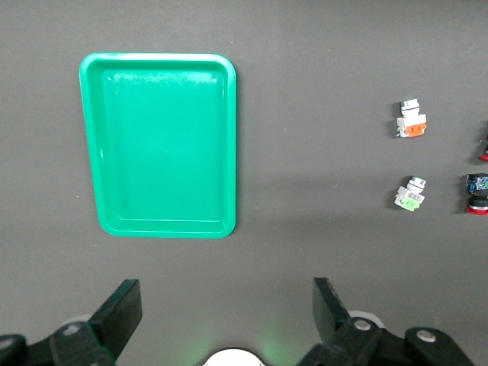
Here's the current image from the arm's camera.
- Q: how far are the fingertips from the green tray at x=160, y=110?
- Estimated at 17.4 inches.
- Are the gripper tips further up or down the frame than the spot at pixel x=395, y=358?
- In the frame, the gripper tips appear further up.
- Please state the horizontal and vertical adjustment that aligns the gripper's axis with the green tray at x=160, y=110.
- Go 5.7 inches to the left and 6.5 inches up.
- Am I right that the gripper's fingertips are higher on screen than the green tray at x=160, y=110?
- No.
